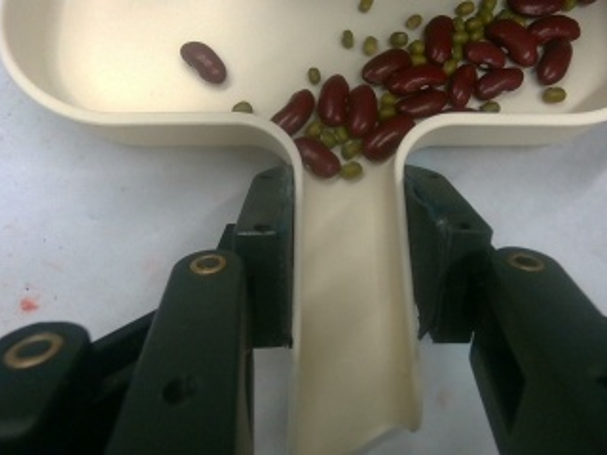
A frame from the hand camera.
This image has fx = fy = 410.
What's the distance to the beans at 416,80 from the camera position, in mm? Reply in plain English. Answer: Along the camera's viewing axis, the beans at 416,80 is 105mm out.
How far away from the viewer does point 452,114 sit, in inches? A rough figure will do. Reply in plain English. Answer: In camera coordinates, point 452,114 has a depth of 4in.
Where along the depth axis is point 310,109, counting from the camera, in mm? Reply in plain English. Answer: Point 310,109 sits 104mm from the camera.
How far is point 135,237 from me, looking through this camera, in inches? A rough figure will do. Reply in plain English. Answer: Relative to the camera, point 135,237 sits at a depth of 5in.
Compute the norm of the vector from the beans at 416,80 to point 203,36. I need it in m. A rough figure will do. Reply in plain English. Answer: The 3D distance between the beans at 416,80 and point 203,36 comes to 0.06m.
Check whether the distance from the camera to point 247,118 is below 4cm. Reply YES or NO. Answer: NO.
